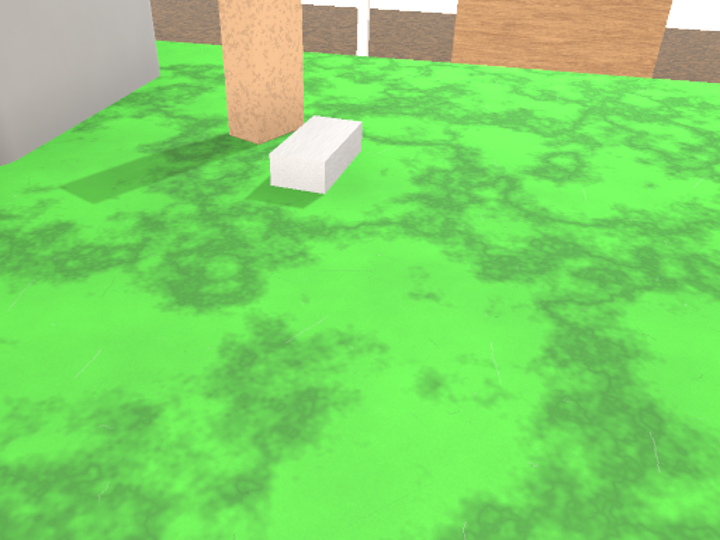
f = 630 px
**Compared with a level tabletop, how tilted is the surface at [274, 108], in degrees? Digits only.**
90

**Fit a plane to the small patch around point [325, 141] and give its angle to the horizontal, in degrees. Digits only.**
0

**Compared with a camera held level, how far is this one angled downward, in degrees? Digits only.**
32

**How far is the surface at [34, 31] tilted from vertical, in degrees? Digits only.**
0

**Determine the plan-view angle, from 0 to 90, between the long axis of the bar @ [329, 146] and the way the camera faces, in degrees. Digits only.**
16

